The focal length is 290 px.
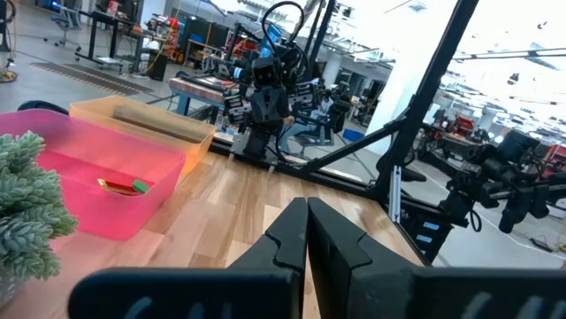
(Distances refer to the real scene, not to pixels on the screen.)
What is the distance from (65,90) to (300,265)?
14.517 feet

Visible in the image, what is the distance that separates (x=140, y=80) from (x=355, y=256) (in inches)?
238.94

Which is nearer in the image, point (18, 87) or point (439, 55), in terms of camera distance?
point (439, 55)

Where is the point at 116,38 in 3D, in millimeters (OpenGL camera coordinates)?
(-2889, 2113, -4866)

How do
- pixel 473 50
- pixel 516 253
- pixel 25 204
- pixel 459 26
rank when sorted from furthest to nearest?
1. pixel 473 50
2. pixel 516 253
3. pixel 459 26
4. pixel 25 204

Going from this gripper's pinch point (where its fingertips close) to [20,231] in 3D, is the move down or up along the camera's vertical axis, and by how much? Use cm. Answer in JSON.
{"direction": "down", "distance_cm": 2.7}

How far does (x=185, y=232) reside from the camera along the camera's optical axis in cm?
40.2

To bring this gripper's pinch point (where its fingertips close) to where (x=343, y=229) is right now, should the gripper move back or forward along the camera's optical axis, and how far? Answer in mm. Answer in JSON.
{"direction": "back", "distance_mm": 32}

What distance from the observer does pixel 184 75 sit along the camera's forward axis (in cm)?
187.8

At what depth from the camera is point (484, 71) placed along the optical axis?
4233mm

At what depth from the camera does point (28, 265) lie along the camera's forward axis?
0.193 metres

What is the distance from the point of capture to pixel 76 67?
15.377ft

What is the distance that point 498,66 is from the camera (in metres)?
4.140

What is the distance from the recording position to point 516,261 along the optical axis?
277.0cm

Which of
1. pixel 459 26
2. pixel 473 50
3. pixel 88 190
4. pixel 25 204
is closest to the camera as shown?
pixel 25 204

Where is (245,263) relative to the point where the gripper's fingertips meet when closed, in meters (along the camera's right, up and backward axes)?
(-0.019, -0.003, 0.049)

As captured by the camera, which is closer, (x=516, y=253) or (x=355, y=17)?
(x=516, y=253)

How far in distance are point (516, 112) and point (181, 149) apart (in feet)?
16.604

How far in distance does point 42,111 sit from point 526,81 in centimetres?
531.2

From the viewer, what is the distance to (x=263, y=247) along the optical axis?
2.65 inches

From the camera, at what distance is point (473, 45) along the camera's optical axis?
434.3cm

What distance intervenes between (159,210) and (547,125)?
17.044ft

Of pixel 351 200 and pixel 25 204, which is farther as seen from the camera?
pixel 351 200

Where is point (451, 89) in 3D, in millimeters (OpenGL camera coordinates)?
(2587, 1117, -4416)

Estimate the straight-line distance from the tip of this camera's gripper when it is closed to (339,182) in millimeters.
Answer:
681

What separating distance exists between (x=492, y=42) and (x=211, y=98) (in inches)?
179.52

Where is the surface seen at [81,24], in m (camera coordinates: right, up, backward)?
(-3.758, 2.543, -5.246)
